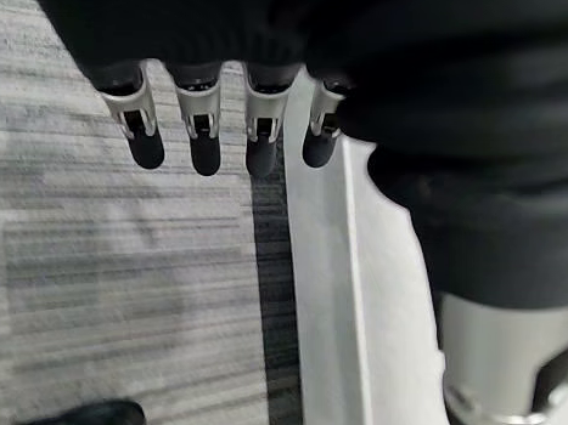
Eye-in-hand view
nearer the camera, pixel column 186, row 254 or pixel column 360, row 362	pixel column 360, row 362
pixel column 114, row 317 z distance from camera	54 centimetres
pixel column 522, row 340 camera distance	7 centimetres
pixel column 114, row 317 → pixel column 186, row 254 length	15 centimetres
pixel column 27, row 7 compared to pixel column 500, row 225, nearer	pixel column 500, row 225
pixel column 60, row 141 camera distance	54 centimetres
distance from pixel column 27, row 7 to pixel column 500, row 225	69 centimetres
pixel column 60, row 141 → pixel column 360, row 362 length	50 centimetres
